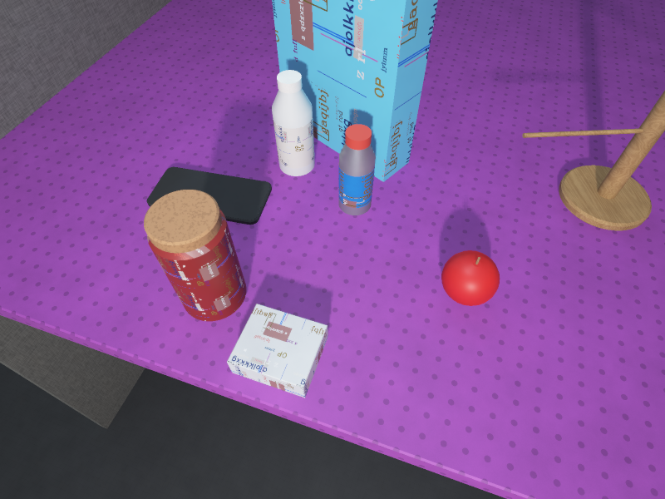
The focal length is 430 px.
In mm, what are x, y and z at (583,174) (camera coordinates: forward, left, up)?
(602, -348, 104)

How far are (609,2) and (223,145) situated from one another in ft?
2.955

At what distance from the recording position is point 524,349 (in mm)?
463

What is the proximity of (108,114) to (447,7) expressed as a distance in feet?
2.354

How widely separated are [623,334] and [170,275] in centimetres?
48.0

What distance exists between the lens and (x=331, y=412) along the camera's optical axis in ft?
1.393

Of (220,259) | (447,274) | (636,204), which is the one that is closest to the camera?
(220,259)

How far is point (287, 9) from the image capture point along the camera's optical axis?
547 mm

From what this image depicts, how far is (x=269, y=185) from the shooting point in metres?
0.600

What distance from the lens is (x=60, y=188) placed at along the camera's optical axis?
0.610 meters

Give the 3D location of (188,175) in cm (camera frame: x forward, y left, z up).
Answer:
(61.3, 20.4, 10.5)

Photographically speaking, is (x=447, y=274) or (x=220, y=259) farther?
(x=447, y=274)

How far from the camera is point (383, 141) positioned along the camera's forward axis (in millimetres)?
563

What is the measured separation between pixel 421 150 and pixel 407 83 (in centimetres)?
15.8

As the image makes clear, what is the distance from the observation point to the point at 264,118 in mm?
703

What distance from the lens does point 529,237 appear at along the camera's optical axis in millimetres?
554

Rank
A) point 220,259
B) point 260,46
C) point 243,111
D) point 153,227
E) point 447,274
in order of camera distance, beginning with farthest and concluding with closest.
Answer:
point 260,46 > point 243,111 > point 447,274 > point 220,259 > point 153,227

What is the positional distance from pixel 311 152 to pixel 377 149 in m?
0.093

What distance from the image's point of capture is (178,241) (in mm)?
372

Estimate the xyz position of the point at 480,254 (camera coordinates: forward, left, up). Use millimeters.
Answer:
(471, -161, -6)

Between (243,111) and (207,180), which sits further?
(243,111)

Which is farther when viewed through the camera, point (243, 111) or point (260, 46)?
point (260, 46)

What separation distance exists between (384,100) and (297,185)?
0.170 meters
